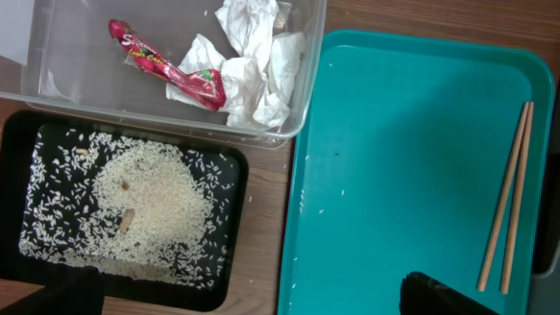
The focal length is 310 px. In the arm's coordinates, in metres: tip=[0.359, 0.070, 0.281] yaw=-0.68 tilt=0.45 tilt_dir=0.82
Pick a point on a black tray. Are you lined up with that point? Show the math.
Black tray: pixel (10, 265)
Spot straight below the gripper: (244, 200)
Error right in the picture ~ -0.280 m
Error up in the picture ~ -0.081 m
Picture right, in the arm's axes = (cos(yaw), sin(yaw)) = (cos(-0.68), sin(-0.68)) = (0.778, -0.629)
Picture up, in the arm's axes = (-sin(yaw), cos(yaw)) = (0.629, 0.778)
Move = error right * picture right + error up * picture up = -0.280 * (0.778, -0.629) + (-0.081) * (0.629, 0.778) = (-0.269, 0.113) m
New position = tip + move = (0.359, 0.070) + (-0.269, 0.113) = (0.090, 0.183) m
Length of the move = sqrt((-0.269)**2 + 0.113**2) = 0.292 m
Lined up (within 0.02 m)? 0.292 >= 0.02, so no
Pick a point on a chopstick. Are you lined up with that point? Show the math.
Chopstick: pixel (507, 182)
Spot straight below the gripper: (244, 200)
Error right in the picture ~ 0.328 m
Error up in the picture ~ 0.025 m
Picture right, in the arm's axes = (cos(yaw), sin(yaw)) = (cos(-0.68), sin(-0.68)) = (0.778, -0.629)
Picture up, in the arm's axes = (-sin(yaw), cos(yaw)) = (0.629, 0.778)
Move = error right * picture right + error up * picture up = 0.328 * (0.778, -0.629) + 0.025 * (0.629, 0.778) = (0.271, -0.187) m
New position = tip + move = (0.359, 0.070) + (0.271, -0.187) = (0.630, -0.117) m
Length of the move = sqrt(0.271**2 + (-0.187)**2) = 0.329 m
Lined up (within 0.02 m)? 0.329 >= 0.02, so no
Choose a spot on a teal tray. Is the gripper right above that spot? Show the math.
Teal tray: pixel (404, 138)
Spot straight below the gripper: (244, 200)
Error right in the picture ~ 0.198 m
Error up in the picture ~ 0.078 m
Picture right, in the arm's axes = (cos(yaw), sin(yaw)) = (cos(-0.68), sin(-0.68)) = (0.778, -0.629)
Picture up, in the arm's axes = (-sin(yaw), cos(yaw)) = (0.629, 0.778)
Move = error right * picture right + error up * picture up = 0.198 * (0.778, -0.629) + 0.078 * (0.629, 0.778) = (0.203, -0.064) m
New position = tip + move = (0.359, 0.070) + (0.203, -0.064) = (0.562, 0.006) m
Length of the move = sqrt(0.203**2 + (-0.064)**2) = 0.213 m
Lined up (within 0.02 m)? 0.213 >= 0.02, so no
